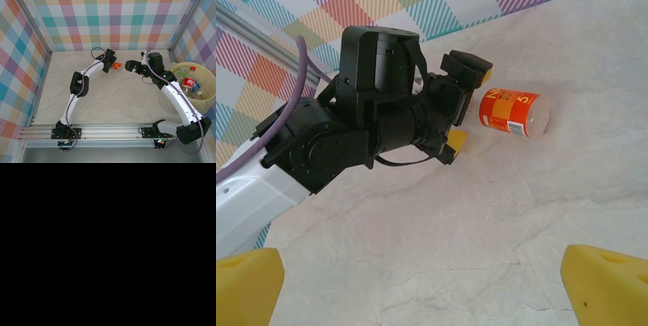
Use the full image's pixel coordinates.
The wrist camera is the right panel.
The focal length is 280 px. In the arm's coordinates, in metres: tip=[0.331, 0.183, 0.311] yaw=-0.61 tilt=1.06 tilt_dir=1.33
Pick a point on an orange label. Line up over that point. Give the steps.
Orange label: at (505, 110)
Spot straight below the gripper: (565, 291)
Gap right in the picture ~ -0.012 m
Gap up in the picture ~ 0.214 m
Picture right, in the arm's axes = (cos(yaw), sin(yaw)) = (cos(-0.61), sin(-0.61)) = (0.820, -0.573)
Picture up, in the arm's axes = (-sin(yaw), cos(yaw)) = (0.573, 0.820)
Move = gap right * picture right + gap up * picture up = -0.012 * (0.820, -0.573) + 0.214 * (0.573, 0.820) = (0.113, 0.182) m
Target = tip + move = (0.331, 0.183) + (0.113, 0.182) = (0.444, 0.365) m
Distance to move = sqrt(0.113**2 + 0.182**2) = 0.214 m
Lined up to begin with (within 0.02 m)? 0.214 >= 0.02, so no
